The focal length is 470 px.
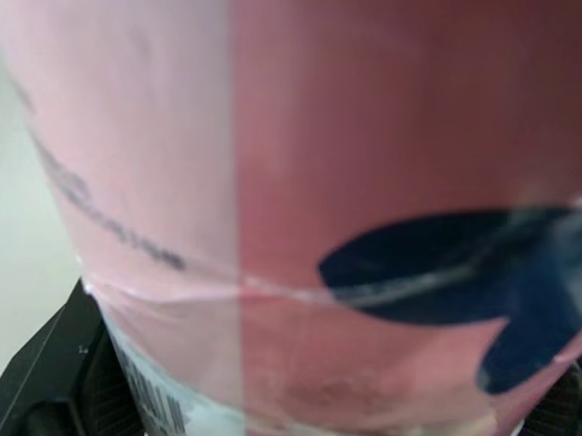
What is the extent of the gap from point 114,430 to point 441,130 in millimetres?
62

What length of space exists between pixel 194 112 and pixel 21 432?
1.78 inches

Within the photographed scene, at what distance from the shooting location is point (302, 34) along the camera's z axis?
0.05 meters

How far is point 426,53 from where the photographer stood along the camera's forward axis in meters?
0.05

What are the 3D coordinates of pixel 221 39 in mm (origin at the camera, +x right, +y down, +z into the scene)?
(-8, -20, 52)

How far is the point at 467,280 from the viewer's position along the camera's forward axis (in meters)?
0.06

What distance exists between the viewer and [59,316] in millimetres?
70

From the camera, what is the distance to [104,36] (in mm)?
58

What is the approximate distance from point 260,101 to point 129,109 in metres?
0.02

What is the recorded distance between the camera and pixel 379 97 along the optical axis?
55mm

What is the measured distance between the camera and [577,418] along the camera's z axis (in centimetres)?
6.6

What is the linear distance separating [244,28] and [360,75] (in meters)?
0.01

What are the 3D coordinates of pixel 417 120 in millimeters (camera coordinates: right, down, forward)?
(15, -12, 57)

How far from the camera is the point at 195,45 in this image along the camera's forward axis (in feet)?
0.17

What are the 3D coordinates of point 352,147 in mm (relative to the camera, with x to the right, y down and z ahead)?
(7, -8, 56)

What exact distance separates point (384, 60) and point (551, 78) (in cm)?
2.2

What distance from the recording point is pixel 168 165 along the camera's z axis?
0.06m
